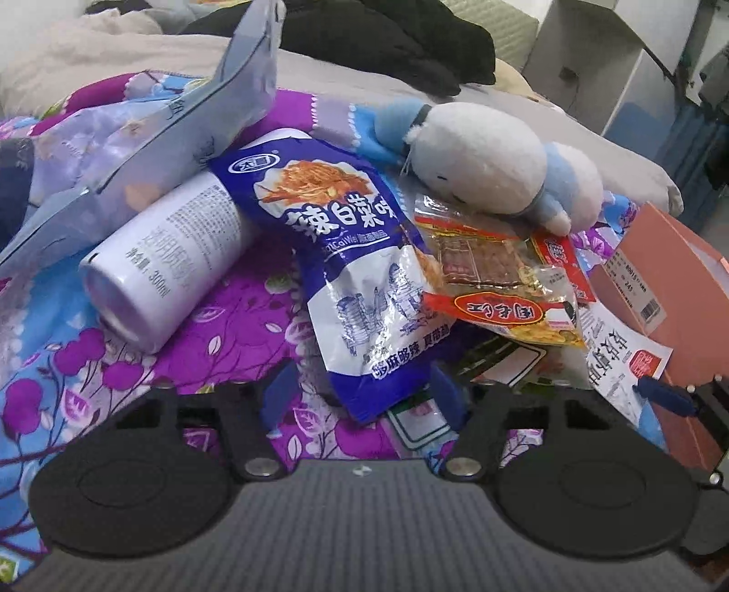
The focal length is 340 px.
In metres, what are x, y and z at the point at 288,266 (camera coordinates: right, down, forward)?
(-0.048, -0.012, 0.212)

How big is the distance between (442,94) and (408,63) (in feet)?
0.267

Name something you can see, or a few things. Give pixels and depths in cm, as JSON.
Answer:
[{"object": "large pouch", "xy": [173, 123], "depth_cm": 13.2}, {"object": "blue snack pouch", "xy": [365, 273], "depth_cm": 17.4}, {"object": "plush toy", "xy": [492, 160], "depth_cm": 26.1}, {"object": "floral bedspread", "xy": [228, 328], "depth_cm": 16.8}, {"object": "cabbage snack bag", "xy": [351, 255], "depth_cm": 17.2}, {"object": "can", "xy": [169, 260], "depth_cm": 13.5}]

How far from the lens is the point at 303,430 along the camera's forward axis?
0.455 feet

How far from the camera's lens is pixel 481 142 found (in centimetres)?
26.0

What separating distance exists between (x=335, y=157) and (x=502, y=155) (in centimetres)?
14.5

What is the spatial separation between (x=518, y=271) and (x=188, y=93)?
0.877 ft

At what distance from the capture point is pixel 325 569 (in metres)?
0.036

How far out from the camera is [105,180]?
119mm

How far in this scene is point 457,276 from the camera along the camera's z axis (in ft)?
0.699

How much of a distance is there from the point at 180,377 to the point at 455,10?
190.7 centimetres

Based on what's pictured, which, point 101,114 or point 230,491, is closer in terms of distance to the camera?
point 230,491

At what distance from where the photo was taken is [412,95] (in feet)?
1.534

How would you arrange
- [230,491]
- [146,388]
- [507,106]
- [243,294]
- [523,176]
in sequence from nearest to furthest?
[230,491]
[146,388]
[243,294]
[523,176]
[507,106]

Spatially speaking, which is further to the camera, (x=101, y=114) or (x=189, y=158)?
(x=101, y=114)

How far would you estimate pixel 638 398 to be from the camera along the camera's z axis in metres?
0.185

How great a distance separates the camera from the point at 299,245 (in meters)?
0.173

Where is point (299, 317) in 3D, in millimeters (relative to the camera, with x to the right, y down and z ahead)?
(-36, 18, 187)
